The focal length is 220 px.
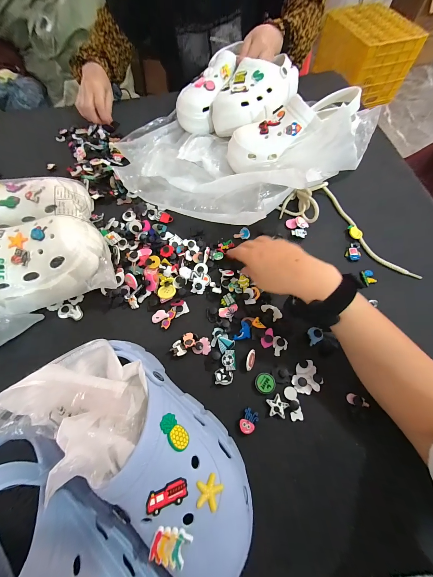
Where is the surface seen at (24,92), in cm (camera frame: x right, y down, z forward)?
(-152.1, -154.8, 176.1)

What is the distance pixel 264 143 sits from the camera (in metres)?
0.411

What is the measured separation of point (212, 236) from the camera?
428 millimetres

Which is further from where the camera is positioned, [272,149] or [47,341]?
[272,149]

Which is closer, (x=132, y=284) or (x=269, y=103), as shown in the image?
(x=132, y=284)

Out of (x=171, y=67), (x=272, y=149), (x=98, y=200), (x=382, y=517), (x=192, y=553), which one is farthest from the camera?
(x=171, y=67)

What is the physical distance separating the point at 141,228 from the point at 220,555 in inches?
17.20

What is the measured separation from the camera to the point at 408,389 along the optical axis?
23.5 cm

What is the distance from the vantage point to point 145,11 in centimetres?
71.2

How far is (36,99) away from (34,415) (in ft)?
8.788

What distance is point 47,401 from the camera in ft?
0.620

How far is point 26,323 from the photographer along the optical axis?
350 mm

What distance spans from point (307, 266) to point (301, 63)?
2.220 ft

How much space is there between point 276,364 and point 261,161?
36.7 cm

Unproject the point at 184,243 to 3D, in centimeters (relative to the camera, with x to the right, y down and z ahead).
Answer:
(-5.8, -8.2, 40.5)

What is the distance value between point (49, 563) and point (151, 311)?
0.261 meters

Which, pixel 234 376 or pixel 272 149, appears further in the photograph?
pixel 272 149

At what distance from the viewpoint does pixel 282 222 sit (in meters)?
0.427

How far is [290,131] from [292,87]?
0.214m

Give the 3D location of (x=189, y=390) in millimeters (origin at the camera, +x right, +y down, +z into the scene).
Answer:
(-38, 142, 309)

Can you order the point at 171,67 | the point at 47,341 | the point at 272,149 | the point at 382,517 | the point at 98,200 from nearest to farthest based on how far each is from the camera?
1. the point at 382,517
2. the point at 47,341
3. the point at 272,149
4. the point at 98,200
5. the point at 171,67

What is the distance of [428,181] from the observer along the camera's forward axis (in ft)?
3.782

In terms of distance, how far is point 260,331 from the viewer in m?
0.336
